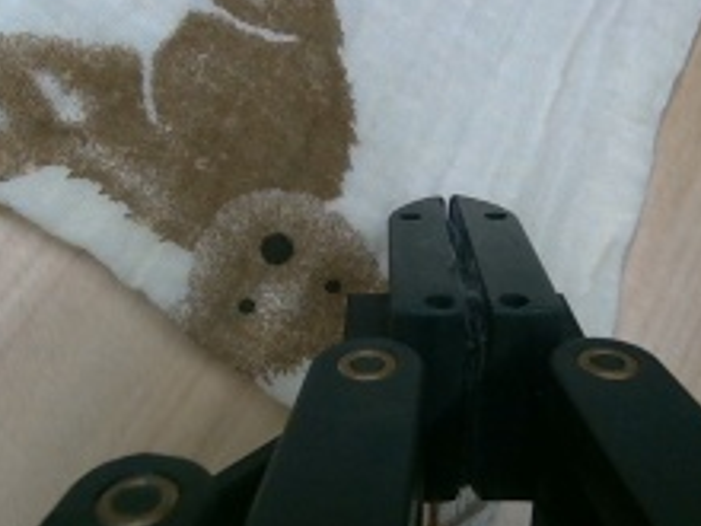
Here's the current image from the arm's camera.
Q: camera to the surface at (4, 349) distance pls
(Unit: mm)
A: 101 mm
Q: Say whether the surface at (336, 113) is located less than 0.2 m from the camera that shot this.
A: Yep
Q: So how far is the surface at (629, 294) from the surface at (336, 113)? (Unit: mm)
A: 59 mm
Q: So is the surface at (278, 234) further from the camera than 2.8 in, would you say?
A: Yep
